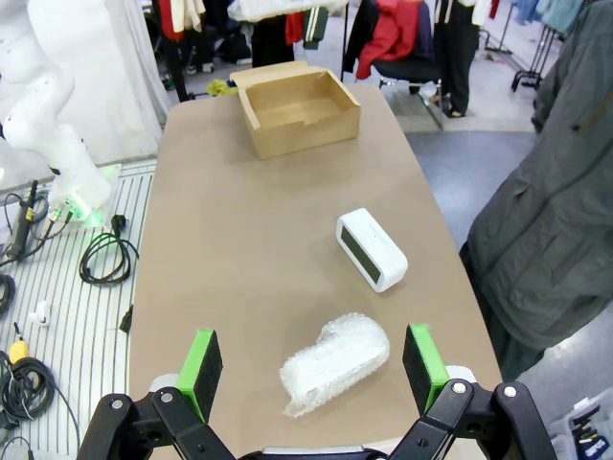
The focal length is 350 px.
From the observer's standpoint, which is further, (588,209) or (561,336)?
(561,336)

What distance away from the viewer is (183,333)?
53.4 centimetres

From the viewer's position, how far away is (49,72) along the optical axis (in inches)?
21.54

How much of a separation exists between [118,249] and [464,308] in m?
0.777

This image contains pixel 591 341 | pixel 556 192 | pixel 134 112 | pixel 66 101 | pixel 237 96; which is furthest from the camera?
pixel 134 112

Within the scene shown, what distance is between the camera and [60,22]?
115.7cm

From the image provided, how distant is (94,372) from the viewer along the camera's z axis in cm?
61.1

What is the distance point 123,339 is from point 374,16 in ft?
7.342

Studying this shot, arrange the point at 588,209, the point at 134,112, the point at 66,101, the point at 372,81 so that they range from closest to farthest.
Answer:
the point at 588,209, the point at 66,101, the point at 134,112, the point at 372,81

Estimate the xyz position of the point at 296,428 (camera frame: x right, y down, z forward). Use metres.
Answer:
(-0.015, 0.272, 0.447)

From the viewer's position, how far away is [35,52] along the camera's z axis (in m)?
0.481

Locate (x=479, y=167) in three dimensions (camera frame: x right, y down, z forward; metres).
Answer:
(1.133, -0.461, 2.073)

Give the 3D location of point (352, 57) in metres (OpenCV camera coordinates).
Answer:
(0.320, -1.245, 2.193)

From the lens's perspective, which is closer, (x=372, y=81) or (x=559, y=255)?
(x=559, y=255)

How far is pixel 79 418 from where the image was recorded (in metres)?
0.550

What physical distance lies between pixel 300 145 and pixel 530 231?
1.683ft

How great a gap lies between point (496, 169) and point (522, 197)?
176.5cm

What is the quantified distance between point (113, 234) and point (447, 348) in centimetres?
80.0

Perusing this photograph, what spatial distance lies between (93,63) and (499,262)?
1944mm

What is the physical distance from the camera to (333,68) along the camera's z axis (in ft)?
8.760

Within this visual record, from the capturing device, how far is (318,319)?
0.545 m

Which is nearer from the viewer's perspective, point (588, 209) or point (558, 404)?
point (588, 209)

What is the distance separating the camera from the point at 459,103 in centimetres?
232.3
